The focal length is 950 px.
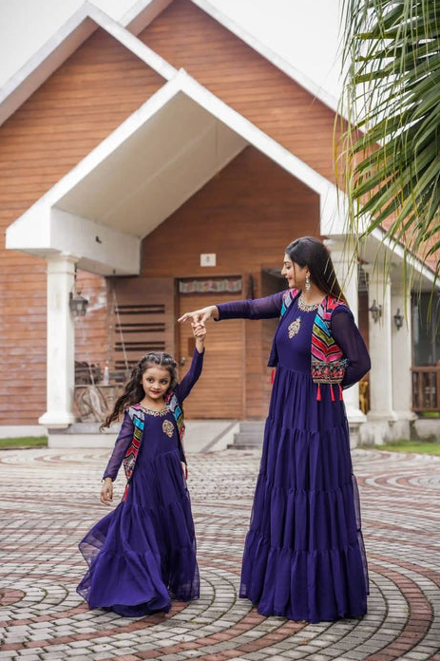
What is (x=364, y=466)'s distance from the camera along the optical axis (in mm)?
11806

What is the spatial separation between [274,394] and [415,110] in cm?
154

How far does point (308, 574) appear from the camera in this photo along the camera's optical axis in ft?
14.7

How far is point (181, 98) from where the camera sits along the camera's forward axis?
14711mm

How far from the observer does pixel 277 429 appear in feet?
15.5

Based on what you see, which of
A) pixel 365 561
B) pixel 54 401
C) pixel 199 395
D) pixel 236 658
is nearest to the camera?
pixel 236 658

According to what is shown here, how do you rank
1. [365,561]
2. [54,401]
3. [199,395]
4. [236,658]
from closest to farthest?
1. [236,658]
2. [365,561]
3. [54,401]
4. [199,395]

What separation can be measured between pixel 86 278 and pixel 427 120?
14.1m

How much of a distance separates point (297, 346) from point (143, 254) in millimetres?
13437

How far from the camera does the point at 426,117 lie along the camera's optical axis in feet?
14.8

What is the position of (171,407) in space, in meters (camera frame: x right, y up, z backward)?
(-0.26, -0.41, -5.03)

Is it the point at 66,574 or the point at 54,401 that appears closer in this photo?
the point at 66,574

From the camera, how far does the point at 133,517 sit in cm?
480

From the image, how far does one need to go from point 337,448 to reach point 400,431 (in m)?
13.6

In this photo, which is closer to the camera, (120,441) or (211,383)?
(120,441)

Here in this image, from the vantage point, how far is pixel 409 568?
18.4 ft

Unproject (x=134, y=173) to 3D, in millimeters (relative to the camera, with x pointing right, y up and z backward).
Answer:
(-1405, 2583, -15615)

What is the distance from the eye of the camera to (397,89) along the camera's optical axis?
4.88m

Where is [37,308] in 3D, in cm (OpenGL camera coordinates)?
(-330, 40, -1721)

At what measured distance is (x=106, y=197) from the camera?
15.5 m

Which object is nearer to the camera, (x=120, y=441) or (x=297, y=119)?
(x=120, y=441)

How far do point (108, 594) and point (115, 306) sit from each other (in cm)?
1332

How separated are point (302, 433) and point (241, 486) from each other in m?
5.22
